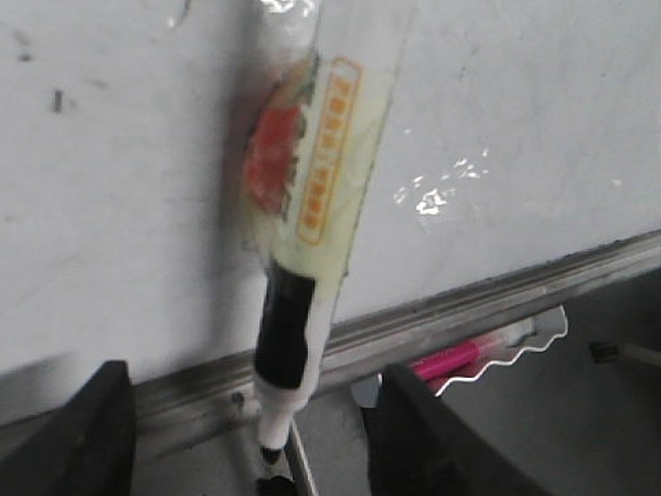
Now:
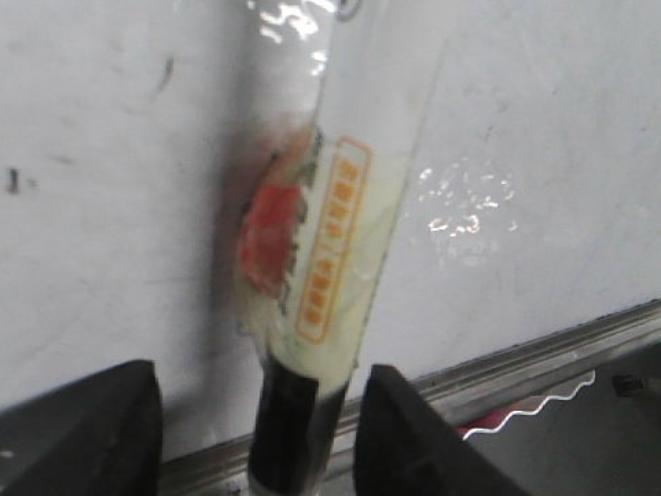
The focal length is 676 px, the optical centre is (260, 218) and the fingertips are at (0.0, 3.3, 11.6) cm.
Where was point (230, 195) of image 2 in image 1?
[237, 122]
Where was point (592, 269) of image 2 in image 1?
[558, 208]
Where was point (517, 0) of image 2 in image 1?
out of view
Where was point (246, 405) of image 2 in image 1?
[249, 319]
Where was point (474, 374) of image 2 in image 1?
[452, 304]
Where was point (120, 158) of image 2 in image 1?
[145, 84]
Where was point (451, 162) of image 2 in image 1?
[428, 98]
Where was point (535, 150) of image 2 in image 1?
[503, 90]
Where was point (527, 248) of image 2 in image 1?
[497, 183]
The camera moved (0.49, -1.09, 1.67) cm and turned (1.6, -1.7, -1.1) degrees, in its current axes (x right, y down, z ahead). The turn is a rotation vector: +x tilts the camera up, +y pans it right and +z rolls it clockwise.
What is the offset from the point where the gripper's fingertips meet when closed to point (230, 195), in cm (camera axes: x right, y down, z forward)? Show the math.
In image 1: (237, 122)
Lens distortion: small
Corrected for the turn = (237, 122) rotated by (-1.6, 1.7, 1.1) degrees = (259, 141)
Disparity in y = 141 - 195 = -54 px
Pixels from centre = 141 - 218 = -77 px
Depth = (focal length * move down - pixels from centre * move ahead) / disparity = (676 * (-1.09) - (-77) * 1.67) / (-54) = (-736.84 - (-128.59)) / (-54) = -608.25 / (-54) = 11.3 cm
Right of the camera = (x - centre x) * depth / focal length = (230 - 260) * 11.3 / 676 = -0.5 cm
Down from the camera = (y - centre y) * depth / focal length = (195 - 218) * 11.3 / 676 = -0.4 cm
Offset = (right, down, depth) - fingertips = (-0.5, -0.4, 11.3) - (0.0, 3.3, 11.6) = (-0.5, -3.7, -0.3) cm
Between the fingers? no
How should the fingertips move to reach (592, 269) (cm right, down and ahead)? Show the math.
In image 1: (558, 208)
Lens distortion: small
Corrected for the turn = (558, 208) rotated by (-1.6, 1.7, 1.1) degrees = (582, 233)
Disparity in y = 233 - 269 = -36 px
Pixels from centre = 233 - 218 = 15 px
Depth = (focal length * move down - pixels from centre * move ahead) / disparity = (676 * (-1.09) - 15 * 1.67) / (-36) = (-736.84 - 25.05) / (-36) = -761.89 / (-36) = 21.2 cm
Right of the camera = (x - centre x) * depth / focal length = (592 - 260) * 21.2 / 676 = 10.4 cm
Down from the camera = (y - centre y) * depth / focal length = (269 - 218) * 21.2 / 676 = 1.6 cm
Offset = (right, down, depth) - fingertips = (10.4, 1.6, 21.2) - (0.0, 3.3, 11.6) = (10.4, -1.7, 9.6) cm
Between the fingers? no
